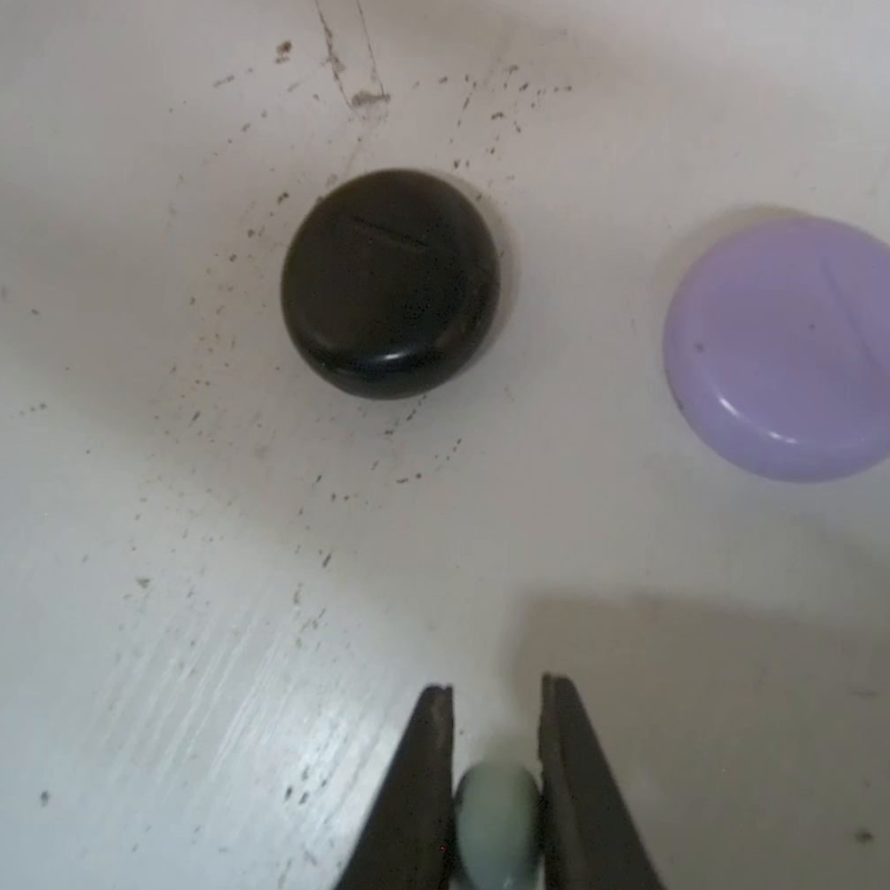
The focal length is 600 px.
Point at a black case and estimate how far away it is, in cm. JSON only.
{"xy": [392, 282], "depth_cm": 12.5}
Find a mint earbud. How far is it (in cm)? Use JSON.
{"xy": [498, 828], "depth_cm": 7.7}
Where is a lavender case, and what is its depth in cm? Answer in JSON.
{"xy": [805, 348], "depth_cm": 10.9}
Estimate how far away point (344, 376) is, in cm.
12.6
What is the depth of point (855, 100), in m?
0.142
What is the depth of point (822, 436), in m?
0.106
